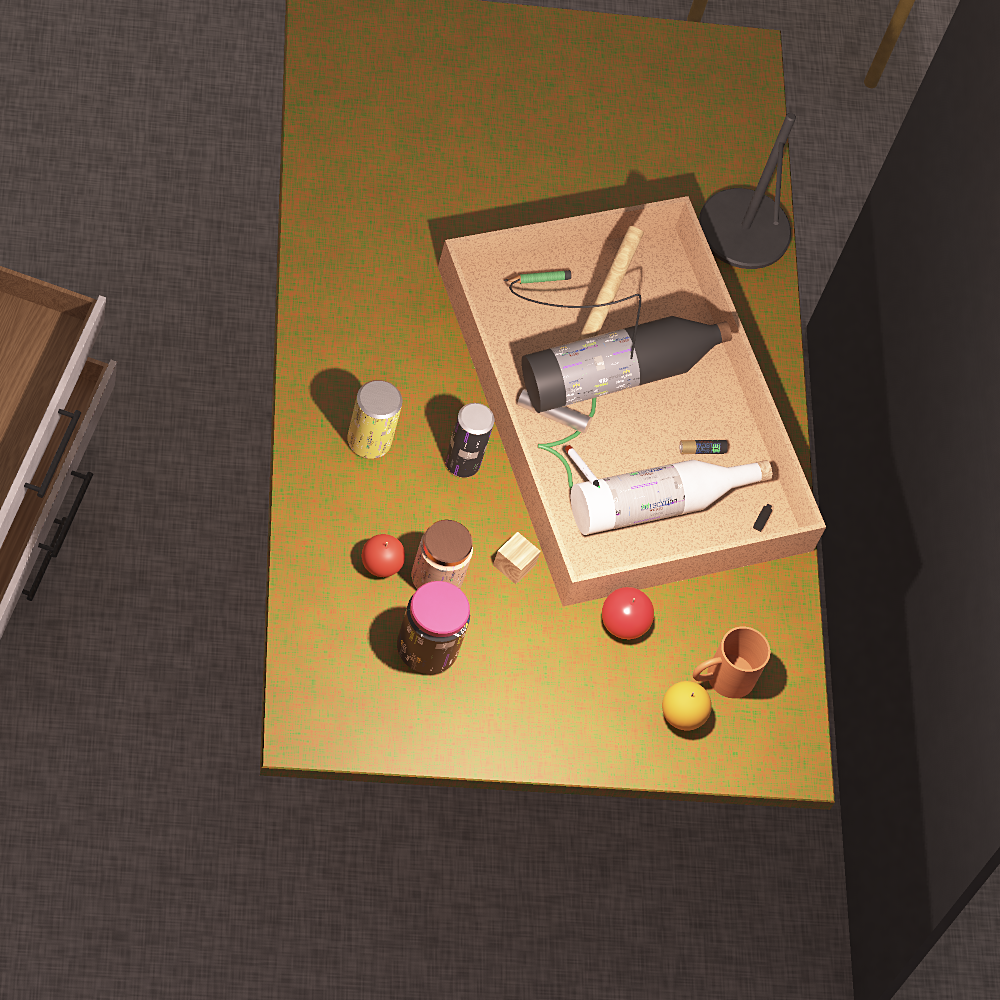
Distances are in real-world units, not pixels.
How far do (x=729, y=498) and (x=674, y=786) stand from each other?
48.5cm

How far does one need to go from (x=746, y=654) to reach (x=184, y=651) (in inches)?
49.07

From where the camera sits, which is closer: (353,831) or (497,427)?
(497,427)

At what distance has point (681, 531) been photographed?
4414 millimetres

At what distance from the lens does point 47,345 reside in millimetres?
4984

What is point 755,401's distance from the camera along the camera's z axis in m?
4.514

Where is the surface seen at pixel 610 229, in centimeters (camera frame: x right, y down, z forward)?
(17.1, -41.9, 462.6)

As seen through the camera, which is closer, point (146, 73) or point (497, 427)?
point (497, 427)

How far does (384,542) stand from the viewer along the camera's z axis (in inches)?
167.70

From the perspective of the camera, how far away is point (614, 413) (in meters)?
4.496

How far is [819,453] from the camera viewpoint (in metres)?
5.558

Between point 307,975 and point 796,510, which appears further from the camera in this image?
point 307,975

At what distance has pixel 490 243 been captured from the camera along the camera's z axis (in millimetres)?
4548

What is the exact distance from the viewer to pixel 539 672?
426.3cm

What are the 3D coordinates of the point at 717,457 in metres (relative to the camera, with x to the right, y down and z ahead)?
(0.327, -0.064, 4.488)

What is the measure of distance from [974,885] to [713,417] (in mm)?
806

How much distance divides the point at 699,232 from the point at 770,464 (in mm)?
385
